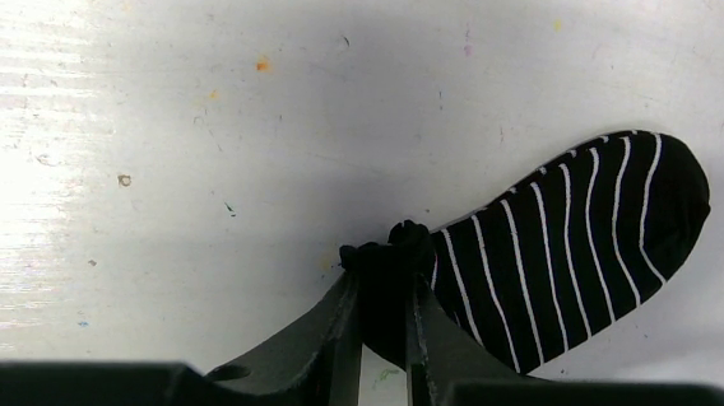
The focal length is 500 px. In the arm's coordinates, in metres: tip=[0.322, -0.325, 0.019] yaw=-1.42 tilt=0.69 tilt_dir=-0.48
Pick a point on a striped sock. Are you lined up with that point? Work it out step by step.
Striped sock: at (551, 264)
Spot straight below the gripper: (386, 282)
Error right in the picture ≈ 0.065 m
Error up in the picture ≈ -0.007 m (measured parallel to the ground, though from here the point appears above the landing spot)
Picture right, in the arm's axes = (cos(yaw), sin(yaw)) = (cos(-1.42), sin(-1.42)) = (0.150, -0.989)
Picture up, in the arm's axes = (-sin(yaw), cos(yaw)) = (0.989, 0.150)
Move = error right · picture right + error up · picture up = 0.065 · (0.150, -0.989) + (-0.007) · (0.989, 0.150) = (0.003, -0.065) m
New position = tip + move = (0.322, -0.325) + (0.003, -0.065) = (0.325, -0.390) m
Distance to move = √(0.003² + (-0.065)²) = 0.065 m
Lined up (within 0.02 m)? 0.065 ≥ 0.02, so no
